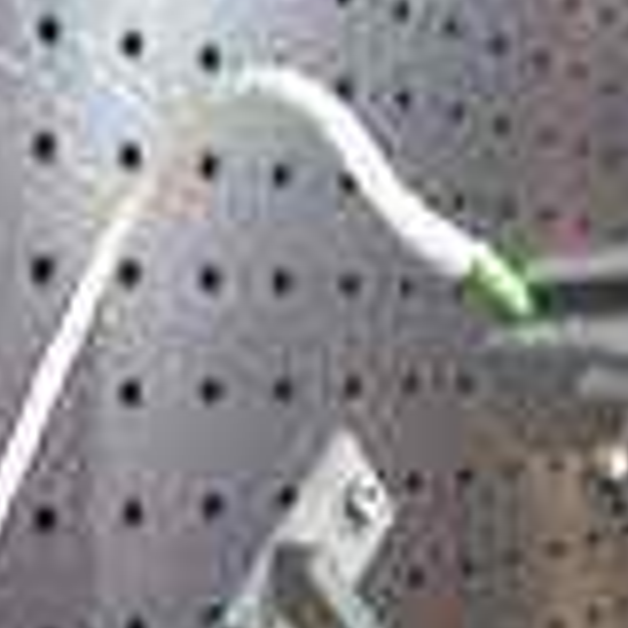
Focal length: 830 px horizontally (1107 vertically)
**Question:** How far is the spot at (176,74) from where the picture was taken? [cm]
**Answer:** 23.5

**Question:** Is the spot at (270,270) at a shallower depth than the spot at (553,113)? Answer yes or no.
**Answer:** yes

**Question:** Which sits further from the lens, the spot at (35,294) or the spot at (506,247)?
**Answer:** spot at (506,247)

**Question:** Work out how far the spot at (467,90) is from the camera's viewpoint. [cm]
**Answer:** 30.1

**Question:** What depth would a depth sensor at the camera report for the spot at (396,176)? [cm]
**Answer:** 27.9

